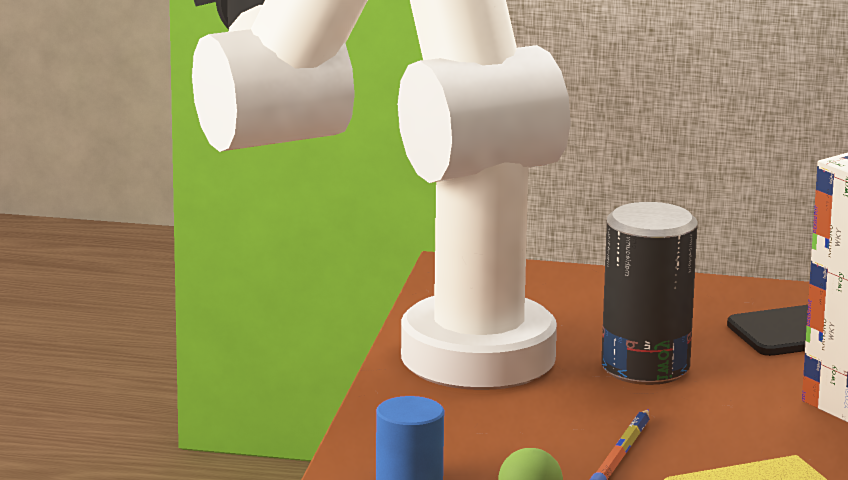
| depth at the can at (x=648, y=292) | 2.0 meters |
| point (x=831, y=339) camera depth | 2.0 meters |
| straight-line distance the can at (x=648, y=292) to point (x=531, y=310) | 0.1 meters |
